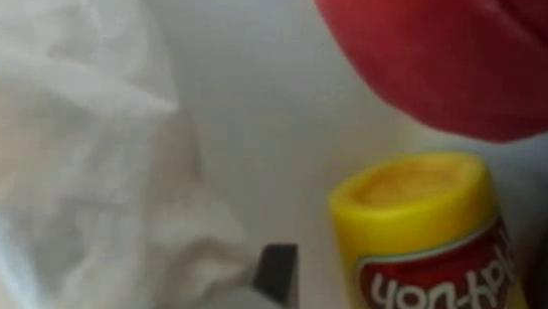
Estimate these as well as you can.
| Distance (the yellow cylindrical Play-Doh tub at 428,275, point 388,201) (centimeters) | 1.8 |
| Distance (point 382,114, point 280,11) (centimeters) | 3.5 |
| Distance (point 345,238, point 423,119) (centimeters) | 4.4 |
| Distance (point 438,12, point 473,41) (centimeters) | 0.7 |
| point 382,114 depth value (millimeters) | 181 |
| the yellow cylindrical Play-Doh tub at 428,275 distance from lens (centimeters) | 15.2 |
